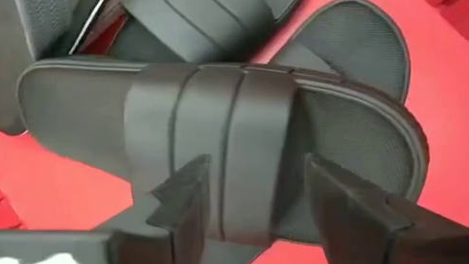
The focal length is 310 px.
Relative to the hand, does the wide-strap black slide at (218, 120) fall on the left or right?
left
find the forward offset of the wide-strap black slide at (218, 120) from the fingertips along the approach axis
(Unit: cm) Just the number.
2.7
